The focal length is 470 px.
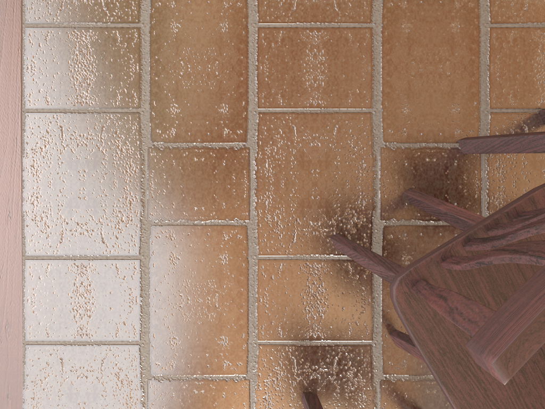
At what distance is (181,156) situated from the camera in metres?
1.67

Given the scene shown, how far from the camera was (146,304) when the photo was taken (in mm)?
1666

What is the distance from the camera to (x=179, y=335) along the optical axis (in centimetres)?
167

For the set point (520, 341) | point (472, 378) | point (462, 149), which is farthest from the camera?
point (462, 149)

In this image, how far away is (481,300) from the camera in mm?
811

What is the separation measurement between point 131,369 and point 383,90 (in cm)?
133

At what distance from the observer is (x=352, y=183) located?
1665mm

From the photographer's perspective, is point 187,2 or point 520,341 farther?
point 187,2

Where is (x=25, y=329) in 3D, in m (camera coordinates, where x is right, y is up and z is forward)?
(-0.87, -0.44, 1.67)

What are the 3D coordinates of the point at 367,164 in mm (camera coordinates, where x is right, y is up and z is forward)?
(335, 140, 1666)

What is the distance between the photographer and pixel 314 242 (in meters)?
1.67

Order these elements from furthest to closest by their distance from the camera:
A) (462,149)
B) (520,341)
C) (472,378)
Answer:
(462,149)
(472,378)
(520,341)

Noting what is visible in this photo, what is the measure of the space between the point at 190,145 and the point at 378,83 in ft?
2.29

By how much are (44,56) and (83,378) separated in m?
1.14

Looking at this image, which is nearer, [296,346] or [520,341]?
[520,341]

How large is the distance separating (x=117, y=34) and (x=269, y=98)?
582mm

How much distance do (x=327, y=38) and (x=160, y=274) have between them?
1.02 m

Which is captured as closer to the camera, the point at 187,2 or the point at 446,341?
the point at 446,341

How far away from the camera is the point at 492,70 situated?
167 centimetres

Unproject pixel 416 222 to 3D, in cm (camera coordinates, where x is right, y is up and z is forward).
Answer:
(51, -6, 167)

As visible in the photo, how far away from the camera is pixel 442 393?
1.67m

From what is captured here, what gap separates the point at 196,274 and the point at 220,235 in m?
0.16

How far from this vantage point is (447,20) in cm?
167
